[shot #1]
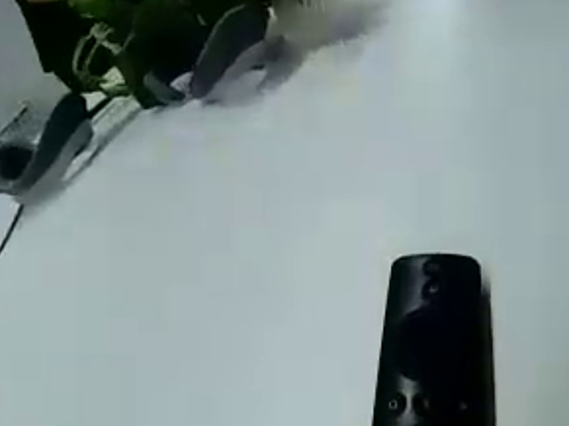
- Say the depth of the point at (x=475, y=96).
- 28.0 cm
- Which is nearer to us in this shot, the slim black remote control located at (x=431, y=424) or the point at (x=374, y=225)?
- the slim black remote control located at (x=431, y=424)
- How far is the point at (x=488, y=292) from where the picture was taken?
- 15.7 cm
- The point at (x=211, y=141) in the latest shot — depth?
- 35.4 cm
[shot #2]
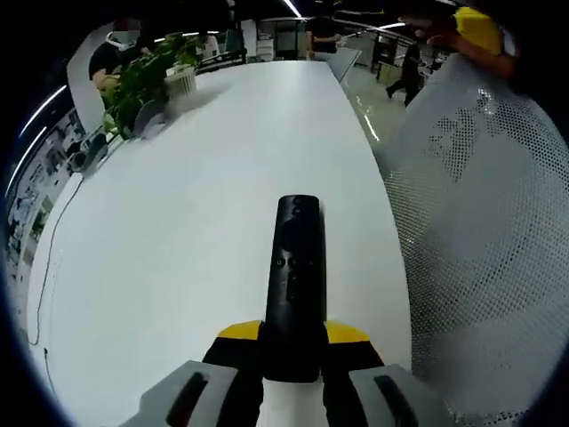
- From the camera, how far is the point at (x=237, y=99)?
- 38.6 cm
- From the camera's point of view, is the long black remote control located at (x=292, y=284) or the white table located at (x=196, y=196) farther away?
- the white table
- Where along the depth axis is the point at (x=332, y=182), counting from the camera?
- 20.1 cm
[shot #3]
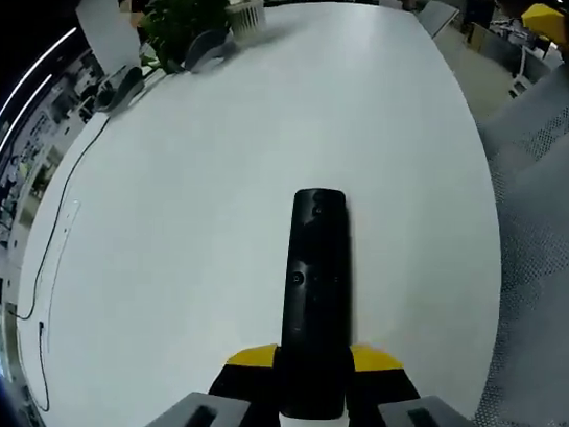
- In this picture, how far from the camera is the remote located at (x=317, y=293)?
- 11.4 cm
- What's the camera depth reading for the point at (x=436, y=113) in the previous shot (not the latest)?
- 13.6 cm
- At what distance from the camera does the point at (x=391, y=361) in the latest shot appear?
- 6.9 cm
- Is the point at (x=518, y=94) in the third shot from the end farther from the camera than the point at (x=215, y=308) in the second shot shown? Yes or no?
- yes
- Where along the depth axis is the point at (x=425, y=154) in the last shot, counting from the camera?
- 17.7 cm
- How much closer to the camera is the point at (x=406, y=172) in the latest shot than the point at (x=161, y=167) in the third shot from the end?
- 18.9 cm
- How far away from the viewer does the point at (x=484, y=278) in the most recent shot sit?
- 11.3 cm
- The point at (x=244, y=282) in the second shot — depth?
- 14.4 cm
